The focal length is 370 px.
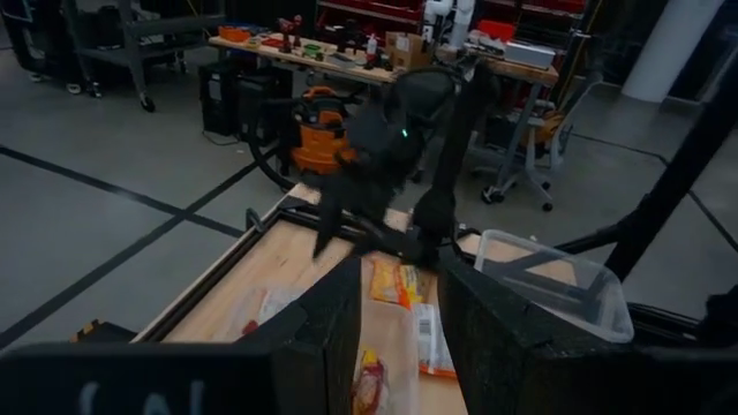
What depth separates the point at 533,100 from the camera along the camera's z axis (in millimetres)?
2542

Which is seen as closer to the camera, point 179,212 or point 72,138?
point 179,212

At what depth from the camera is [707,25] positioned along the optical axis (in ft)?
16.121

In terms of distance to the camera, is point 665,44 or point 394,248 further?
point 665,44

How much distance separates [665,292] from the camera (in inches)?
95.06

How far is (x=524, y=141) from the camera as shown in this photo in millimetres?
2823

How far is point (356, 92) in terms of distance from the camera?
132.74 inches

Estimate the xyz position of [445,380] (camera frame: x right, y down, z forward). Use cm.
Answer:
(12.7, 29.0, 63.5)

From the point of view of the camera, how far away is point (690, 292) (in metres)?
2.453

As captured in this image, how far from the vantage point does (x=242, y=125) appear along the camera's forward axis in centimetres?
314.9

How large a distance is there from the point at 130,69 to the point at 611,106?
20.976 feet

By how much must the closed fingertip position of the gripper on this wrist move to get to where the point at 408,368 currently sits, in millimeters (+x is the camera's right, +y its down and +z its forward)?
(54, 251, 530)

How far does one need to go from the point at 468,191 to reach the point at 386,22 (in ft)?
8.357

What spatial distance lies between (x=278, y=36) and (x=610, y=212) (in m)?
3.347

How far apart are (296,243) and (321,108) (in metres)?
1.965

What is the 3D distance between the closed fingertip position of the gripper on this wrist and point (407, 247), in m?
0.361

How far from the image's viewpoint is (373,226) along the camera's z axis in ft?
1.554

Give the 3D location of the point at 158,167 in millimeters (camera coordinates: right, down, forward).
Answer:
(-1569, -319, 2734)

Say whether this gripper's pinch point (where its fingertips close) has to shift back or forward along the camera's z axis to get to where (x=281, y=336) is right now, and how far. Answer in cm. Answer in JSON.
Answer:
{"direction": "back", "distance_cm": 4.8}

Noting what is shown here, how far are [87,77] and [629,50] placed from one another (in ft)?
22.573

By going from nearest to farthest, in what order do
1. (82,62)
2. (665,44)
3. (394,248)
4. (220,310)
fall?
(394,248) < (220,310) < (82,62) < (665,44)

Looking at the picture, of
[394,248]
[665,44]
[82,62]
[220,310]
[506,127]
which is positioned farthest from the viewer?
[665,44]

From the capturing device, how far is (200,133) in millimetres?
3299

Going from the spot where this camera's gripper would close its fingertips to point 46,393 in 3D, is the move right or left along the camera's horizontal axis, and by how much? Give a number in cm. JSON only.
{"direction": "left", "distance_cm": 4.0}

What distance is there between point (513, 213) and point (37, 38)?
4.540m

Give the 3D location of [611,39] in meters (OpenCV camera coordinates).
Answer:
(3.481, -2.481, 5.351)
